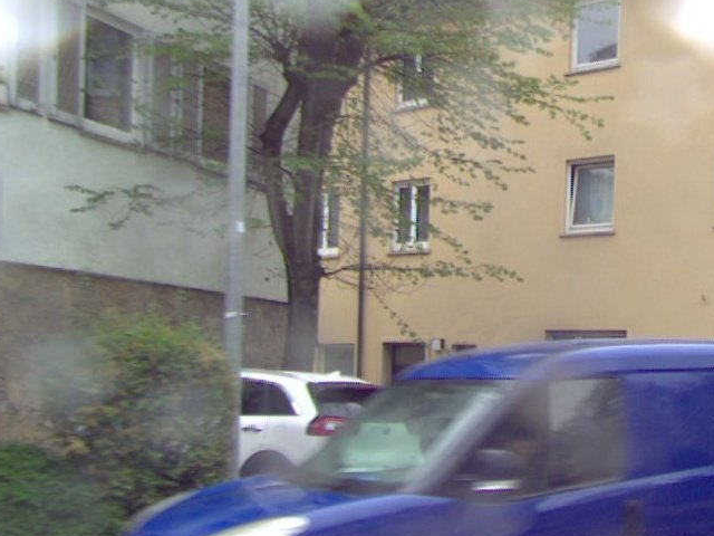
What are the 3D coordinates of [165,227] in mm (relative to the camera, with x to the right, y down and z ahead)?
(-2452, -482, 15191)

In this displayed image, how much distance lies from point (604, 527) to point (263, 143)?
10551mm

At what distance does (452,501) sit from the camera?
16.4 ft

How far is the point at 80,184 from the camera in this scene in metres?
13.8

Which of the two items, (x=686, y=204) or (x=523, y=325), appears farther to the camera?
(x=523, y=325)

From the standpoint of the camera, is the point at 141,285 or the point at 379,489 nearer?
the point at 379,489

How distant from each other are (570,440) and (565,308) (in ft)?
44.7

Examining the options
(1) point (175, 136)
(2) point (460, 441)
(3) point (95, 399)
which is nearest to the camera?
(2) point (460, 441)

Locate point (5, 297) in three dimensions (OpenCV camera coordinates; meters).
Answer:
(-3.82, 0.35, 12.91)

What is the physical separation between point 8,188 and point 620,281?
1031cm

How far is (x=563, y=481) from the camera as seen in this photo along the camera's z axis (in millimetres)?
5216

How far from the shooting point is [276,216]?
15121 millimetres

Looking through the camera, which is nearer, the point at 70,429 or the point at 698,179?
the point at 70,429

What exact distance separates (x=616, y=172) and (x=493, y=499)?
14.8m

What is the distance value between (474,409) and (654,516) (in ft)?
3.82

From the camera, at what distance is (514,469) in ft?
17.1

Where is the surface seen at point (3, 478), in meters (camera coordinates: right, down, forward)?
(-2.28, 1.34, 7.53)

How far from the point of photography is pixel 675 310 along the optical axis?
17993 millimetres

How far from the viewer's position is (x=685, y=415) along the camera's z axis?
5.66 metres

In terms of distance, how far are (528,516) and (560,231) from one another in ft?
49.8

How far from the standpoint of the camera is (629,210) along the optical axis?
18858mm

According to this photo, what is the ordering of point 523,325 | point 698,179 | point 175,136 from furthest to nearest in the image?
point 523,325 > point 698,179 > point 175,136

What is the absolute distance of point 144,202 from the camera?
14.8 m
